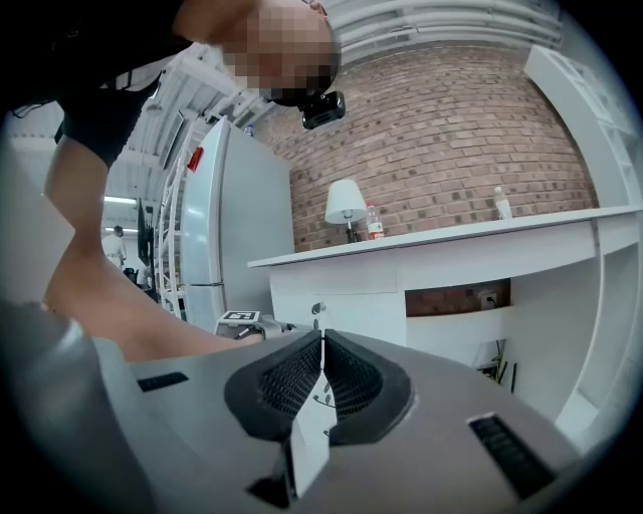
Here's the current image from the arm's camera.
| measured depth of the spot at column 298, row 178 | 1029 millimeters |
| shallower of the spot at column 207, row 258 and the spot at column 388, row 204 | the spot at column 207, row 258 |
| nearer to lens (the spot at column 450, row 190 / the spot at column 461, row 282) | the spot at column 461, row 282 |
